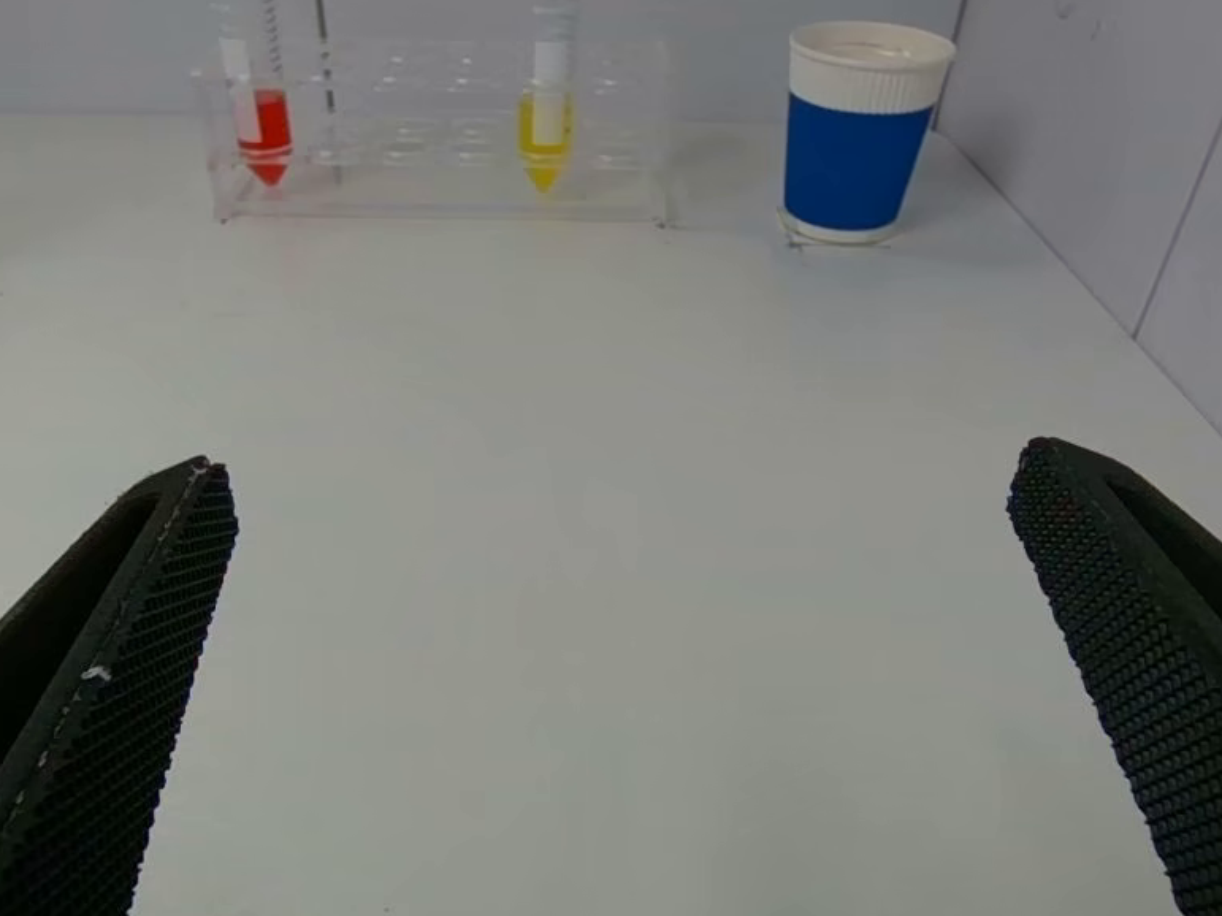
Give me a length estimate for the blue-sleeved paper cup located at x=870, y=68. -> Around 10.8cm.
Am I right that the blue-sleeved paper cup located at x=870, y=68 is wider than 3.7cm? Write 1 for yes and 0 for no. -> 1
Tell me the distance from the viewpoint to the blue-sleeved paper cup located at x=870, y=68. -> Around 45.9cm.
